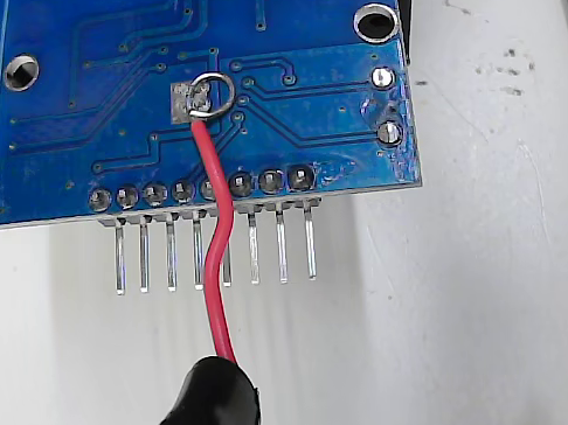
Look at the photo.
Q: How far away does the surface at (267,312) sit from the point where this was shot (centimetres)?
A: 21.5 centimetres.
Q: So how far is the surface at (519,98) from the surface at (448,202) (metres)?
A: 0.037 metres.
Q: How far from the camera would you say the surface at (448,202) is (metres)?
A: 0.215 metres.
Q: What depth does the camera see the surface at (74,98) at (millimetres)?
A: 150 millimetres.
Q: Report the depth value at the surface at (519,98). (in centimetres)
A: 21.9 centimetres.
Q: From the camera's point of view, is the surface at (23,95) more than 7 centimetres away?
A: Yes.
